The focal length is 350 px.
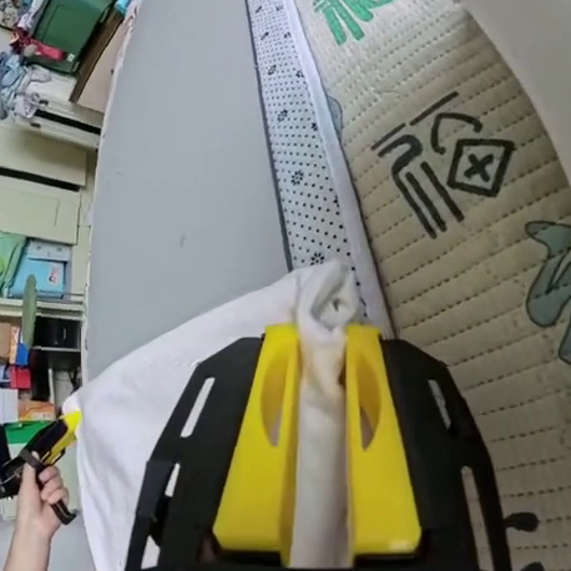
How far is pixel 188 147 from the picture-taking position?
0.375m

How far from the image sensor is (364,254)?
0.211 metres

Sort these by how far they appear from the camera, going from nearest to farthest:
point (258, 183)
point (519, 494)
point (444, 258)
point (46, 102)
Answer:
1. point (519, 494)
2. point (444, 258)
3. point (258, 183)
4. point (46, 102)

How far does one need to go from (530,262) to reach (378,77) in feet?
0.567

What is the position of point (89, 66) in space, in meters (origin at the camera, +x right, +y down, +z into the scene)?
(-1.085, -1.212, 1.581)

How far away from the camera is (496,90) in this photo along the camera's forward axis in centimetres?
16.7

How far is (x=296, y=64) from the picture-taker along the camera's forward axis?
29.1 centimetres

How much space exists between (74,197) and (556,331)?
121.49 inches

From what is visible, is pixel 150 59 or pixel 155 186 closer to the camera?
pixel 155 186

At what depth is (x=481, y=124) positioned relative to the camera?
17.2cm

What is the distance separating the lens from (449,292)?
0.179m

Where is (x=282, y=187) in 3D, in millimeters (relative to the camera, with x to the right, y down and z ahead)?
(-3, -74, 262)

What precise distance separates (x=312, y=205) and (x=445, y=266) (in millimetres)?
101

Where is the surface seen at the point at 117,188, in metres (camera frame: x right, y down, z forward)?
(-0.281, -0.166, 0.550)

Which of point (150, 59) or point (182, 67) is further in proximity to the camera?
point (150, 59)

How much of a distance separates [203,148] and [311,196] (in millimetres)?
170

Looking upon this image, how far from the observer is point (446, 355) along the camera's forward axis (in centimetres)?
16.9

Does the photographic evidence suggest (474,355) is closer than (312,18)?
Yes

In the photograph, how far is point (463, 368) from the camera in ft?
0.542

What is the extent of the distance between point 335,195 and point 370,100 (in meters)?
0.079

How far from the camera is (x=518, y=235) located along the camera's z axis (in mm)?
154

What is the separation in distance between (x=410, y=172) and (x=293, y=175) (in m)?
0.090

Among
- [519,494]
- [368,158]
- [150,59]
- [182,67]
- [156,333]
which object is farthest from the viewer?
[150,59]
